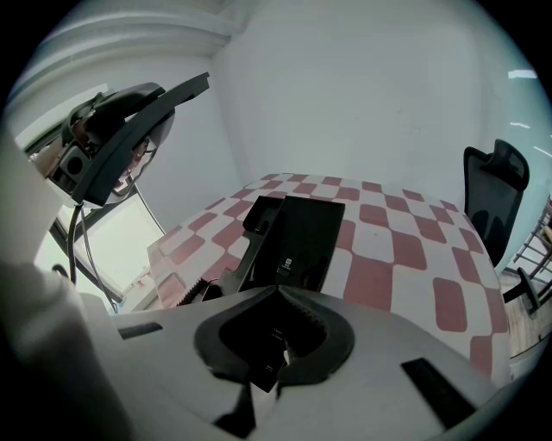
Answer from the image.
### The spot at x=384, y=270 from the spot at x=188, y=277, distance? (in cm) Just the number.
32

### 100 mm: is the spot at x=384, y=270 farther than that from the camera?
Yes

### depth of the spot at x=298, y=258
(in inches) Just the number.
4

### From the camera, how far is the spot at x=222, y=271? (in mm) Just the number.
199

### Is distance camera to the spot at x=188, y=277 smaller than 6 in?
No

